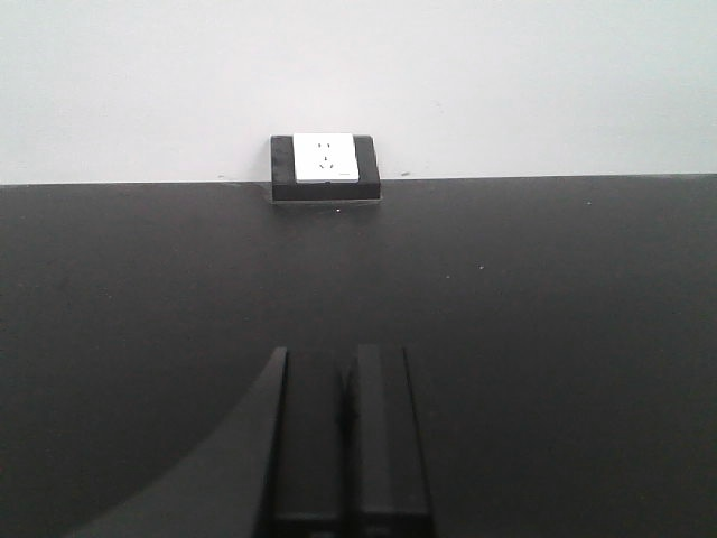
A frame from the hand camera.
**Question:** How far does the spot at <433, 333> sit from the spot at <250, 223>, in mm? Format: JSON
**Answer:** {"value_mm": 293}

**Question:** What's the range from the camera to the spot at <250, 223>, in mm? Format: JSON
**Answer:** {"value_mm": 661}

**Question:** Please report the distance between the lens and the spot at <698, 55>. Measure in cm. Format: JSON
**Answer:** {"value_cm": 81.1}

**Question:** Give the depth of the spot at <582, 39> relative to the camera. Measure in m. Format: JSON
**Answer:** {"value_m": 0.778}

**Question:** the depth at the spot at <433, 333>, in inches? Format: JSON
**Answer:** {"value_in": 17.9}

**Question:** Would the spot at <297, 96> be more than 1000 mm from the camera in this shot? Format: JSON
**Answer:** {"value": false}

